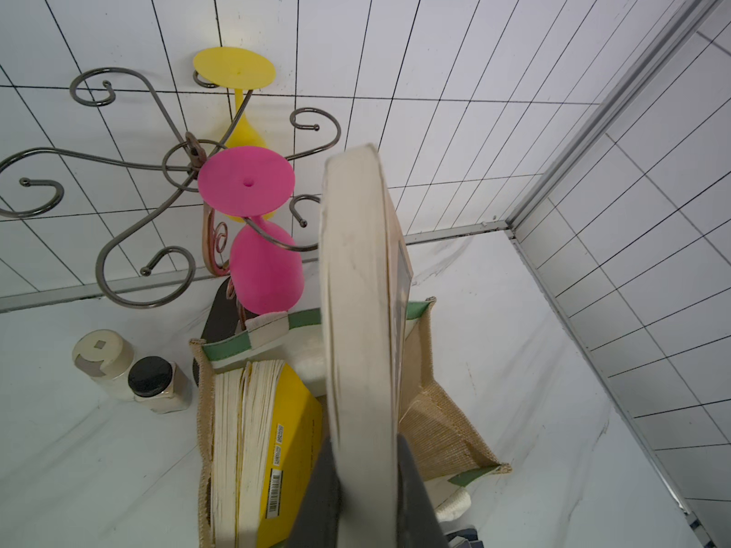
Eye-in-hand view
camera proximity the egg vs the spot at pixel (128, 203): Egg not visible
depth to the bright yellow book: 28.9cm
the spot at pixel (400, 37) distance to camera: 37.1cm
the spot at pixel (552, 280) camera range: 75.4cm
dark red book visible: No
